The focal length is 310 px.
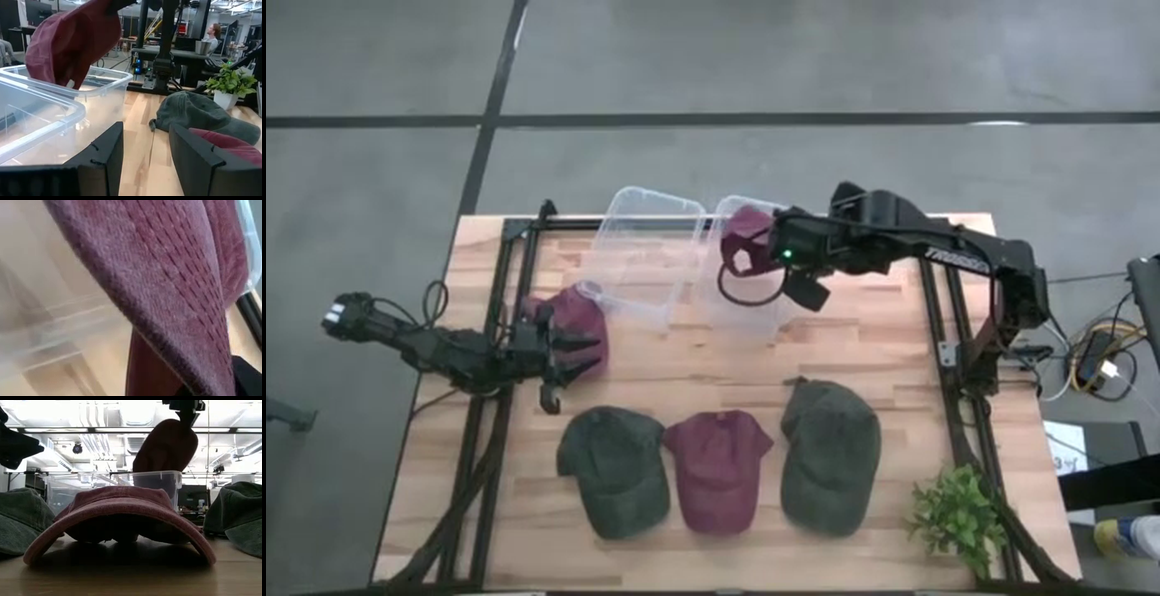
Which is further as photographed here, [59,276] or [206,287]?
[59,276]

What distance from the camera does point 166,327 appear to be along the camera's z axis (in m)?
0.068

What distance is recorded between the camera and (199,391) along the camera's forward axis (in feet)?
0.224

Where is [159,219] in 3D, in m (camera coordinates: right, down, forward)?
(0.007, -0.019, 0.078)

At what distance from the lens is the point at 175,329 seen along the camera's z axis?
70mm

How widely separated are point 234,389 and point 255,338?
0.386 m

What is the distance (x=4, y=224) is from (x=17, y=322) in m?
0.101

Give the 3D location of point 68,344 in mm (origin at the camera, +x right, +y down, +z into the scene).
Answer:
(-65, 52, 363)

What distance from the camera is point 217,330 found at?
7.9 cm

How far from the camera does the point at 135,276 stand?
68mm

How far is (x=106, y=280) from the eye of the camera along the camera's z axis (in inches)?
2.56

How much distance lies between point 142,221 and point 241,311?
1.283 ft

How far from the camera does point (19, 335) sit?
0.350 meters

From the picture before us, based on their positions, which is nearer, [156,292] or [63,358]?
[156,292]

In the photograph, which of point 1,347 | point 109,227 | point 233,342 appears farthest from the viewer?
point 233,342

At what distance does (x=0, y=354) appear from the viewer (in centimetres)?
34.3

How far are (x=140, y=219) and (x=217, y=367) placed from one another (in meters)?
0.040

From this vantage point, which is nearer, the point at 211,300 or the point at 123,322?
the point at 211,300

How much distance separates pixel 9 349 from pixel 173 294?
30.7cm

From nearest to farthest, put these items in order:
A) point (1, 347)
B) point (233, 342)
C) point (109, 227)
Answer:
point (109, 227) → point (1, 347) → point (233, 342)

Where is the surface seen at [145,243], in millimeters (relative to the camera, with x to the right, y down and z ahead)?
(4, -12, 73)

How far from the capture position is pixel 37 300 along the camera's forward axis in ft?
1.179

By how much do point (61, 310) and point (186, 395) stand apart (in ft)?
1.001
